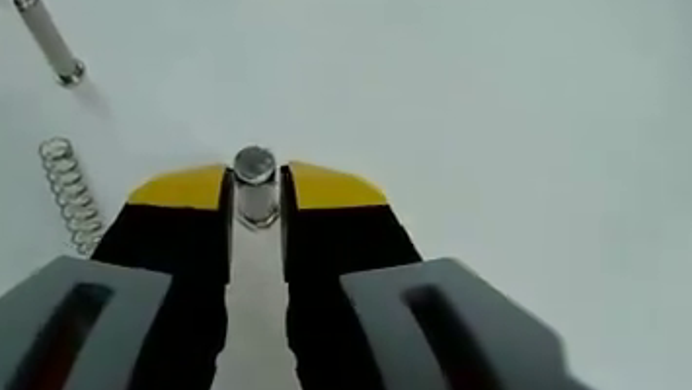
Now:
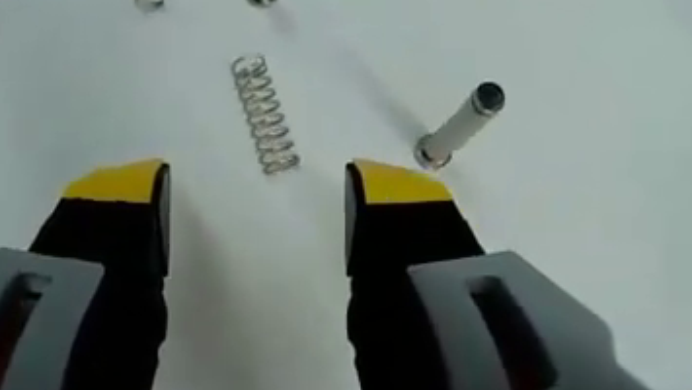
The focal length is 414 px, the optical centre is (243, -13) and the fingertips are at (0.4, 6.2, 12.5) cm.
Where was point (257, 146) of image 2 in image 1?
[68, 227]
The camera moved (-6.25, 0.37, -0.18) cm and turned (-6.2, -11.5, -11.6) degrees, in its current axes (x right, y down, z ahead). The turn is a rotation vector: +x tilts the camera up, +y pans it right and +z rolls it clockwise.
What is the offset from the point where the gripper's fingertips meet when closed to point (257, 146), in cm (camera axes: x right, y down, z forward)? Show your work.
Match in image 1: (68, 227)
Lens distortion: too large to triangulate
Depth ≈ 16.5 cm
Right of the camera ≈ 0.6 cm
Down from the camera ≈ 6.7 cm
From the fingertips = (right, down, depth) - fingertips = (0.6, 6.7, 16.5) - (0.4, 6.2, 12.5) = (0.2, 0.5, 4.0) cm
Is that point where the fingertips would close? no
